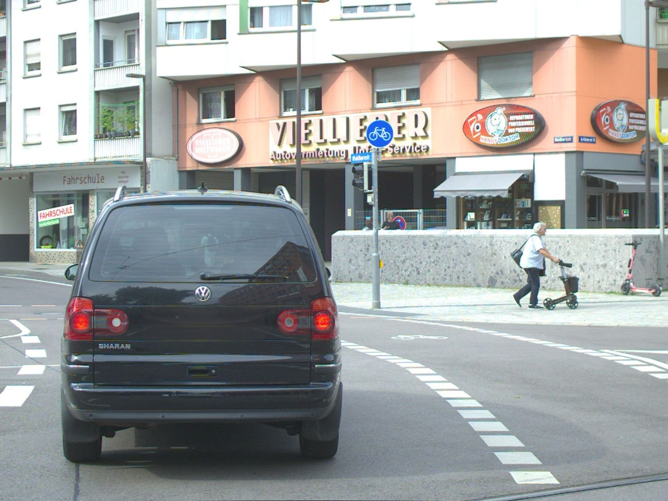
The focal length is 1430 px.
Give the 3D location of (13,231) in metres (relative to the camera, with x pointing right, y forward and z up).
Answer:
(-14.24, 63.32, 0.83)

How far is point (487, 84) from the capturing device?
44.5 meters

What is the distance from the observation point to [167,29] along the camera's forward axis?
5408 cm

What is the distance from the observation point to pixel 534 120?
1696 inches

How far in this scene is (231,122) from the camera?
52.9m

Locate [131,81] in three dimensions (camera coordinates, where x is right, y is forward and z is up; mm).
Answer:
(-7804, 55025, 6465)

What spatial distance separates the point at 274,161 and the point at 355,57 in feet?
18.5

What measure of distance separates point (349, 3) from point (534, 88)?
6.85m

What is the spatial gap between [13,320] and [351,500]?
1771cm

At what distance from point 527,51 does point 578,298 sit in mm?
16330

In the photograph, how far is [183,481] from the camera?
28.0 ft

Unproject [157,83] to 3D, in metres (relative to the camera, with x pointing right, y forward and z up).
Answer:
(-6.64, 53.72, 6.25)

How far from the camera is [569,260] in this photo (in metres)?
28.8

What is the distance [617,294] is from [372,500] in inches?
986

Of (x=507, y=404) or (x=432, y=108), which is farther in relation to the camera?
(x=432, y=108)

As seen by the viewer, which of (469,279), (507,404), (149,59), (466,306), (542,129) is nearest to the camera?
(507,404)

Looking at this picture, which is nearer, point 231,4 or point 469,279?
point 469,279

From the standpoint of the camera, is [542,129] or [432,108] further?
[432,108]

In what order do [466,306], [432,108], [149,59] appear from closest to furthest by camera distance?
[466,306], [432,108], [149,59]

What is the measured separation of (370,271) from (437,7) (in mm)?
10898

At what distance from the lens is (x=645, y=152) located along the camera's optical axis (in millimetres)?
43906

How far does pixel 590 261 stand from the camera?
33.6 metres

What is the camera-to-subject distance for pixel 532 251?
1144 inches
